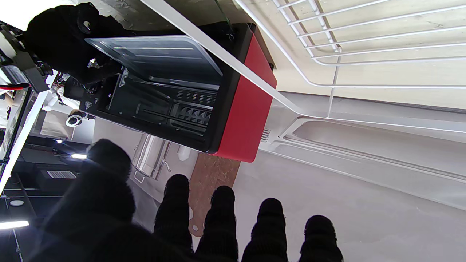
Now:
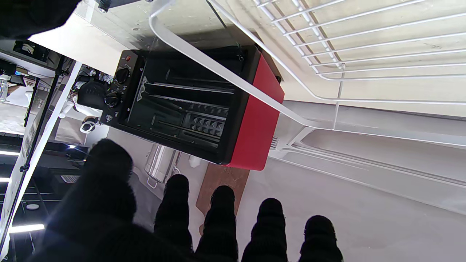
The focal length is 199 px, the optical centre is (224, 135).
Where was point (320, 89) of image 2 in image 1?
[314, 77]
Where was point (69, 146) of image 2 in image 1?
[56, 141]
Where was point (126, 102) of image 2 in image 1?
[107, 87]
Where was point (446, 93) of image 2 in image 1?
[445, 80]
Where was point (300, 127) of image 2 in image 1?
[292, 119]
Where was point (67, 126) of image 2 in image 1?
[54, 120]
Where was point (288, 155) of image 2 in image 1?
[279, 148]
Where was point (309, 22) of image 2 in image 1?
out of view
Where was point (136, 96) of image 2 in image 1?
[118, 81]
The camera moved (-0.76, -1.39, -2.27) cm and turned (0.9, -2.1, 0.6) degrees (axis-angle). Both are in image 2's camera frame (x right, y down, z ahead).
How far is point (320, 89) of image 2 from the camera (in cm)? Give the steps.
In image 1: (314, 77)
Lens distortion: small
Without the rotation = (314, 77) rotated by (-0.9, 2.1, -0.6) degrees = (322, 78)
Parallax in y = 78 - 89 = -11 px
Pixels from centre = 78 - 135 = -57 px
Depth = (focal length * move down - pixels from centre * move ahead) / parallax = (199 * (-1.39) - (-57) * (-2.27)) / (-11) = (-276.61 - 129.39) / (-11) = -406 / (-11) = 36.9 cm
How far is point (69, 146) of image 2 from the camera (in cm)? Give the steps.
In image 1: (56, 141)
Lens distortion: small
Without the rotation = (56, 141) rotated by (-0.9, 2.1, -0.6) degrees = (68, 146)
Parallax in x = 68 - 69 = -1 px, too small to triangulate
Estimated depth ~ 355.1 cm
